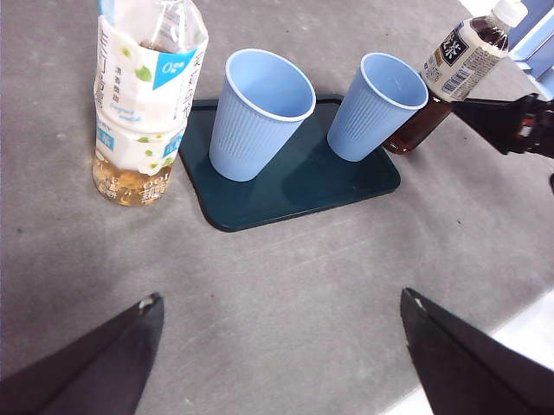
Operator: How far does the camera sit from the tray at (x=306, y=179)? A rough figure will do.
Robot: about 442 mm
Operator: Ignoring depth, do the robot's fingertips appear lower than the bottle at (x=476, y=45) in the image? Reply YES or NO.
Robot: YES
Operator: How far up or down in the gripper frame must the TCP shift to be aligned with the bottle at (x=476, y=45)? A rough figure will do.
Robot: up: 86 mm
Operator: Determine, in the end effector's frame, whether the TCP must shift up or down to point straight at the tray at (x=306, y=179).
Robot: down
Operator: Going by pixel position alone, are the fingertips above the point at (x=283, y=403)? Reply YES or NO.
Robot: YES
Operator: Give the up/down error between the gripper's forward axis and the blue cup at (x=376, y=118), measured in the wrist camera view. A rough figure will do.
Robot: up: 13 mm
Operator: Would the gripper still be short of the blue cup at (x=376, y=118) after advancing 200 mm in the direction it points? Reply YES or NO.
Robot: YES
